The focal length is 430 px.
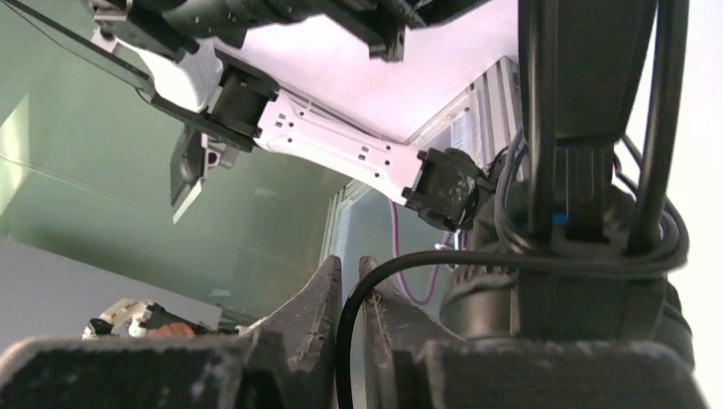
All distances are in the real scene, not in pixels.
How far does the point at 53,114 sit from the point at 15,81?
0.419 ft

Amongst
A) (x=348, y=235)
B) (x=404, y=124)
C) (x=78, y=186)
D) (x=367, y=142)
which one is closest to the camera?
(x=367, y=142)

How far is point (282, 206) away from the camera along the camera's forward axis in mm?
1671

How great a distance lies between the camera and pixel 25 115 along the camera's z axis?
4.380ft

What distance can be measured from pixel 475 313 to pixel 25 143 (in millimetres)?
1714

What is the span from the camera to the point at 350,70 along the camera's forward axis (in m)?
0.773

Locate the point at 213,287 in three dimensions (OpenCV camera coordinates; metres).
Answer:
(-0.703, 0.396, 2.005)

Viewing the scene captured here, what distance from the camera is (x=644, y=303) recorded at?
166 mm

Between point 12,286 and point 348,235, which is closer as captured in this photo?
point 348,235

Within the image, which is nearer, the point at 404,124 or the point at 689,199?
the point at 689,199

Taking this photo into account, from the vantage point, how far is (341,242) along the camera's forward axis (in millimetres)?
978

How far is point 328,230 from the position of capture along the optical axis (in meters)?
1.070

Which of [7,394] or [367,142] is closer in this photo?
[7,394]

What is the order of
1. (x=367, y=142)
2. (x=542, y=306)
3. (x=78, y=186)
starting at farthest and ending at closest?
(x=78, y=186), (x=367, y=142), (x=542, y=306)

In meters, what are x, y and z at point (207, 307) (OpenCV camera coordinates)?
(-0.745, 0.500, 2.041)

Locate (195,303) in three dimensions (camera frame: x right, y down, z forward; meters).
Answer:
(-0.792, 0.474, 2.013)

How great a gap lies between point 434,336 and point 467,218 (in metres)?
0.449

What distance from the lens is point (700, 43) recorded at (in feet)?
1.416

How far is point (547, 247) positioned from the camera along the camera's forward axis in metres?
0.168

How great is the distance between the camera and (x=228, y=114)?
0.500 metres

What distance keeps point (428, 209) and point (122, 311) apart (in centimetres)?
87.0

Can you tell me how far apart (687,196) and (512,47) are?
1.350 feet

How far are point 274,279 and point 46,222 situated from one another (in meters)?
0.962
